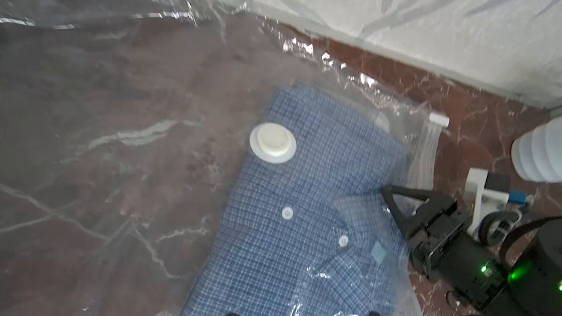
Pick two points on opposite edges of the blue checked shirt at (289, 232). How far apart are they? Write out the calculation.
Real size ≈ 22.5 cm
Edge pixels: (226, 206), (396, 277)
Size in pixels = √((396 - 226)² + (277 - 206)²) = 184 px
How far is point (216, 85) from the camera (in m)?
0.322
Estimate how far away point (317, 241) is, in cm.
28.5
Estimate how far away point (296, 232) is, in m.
0.279
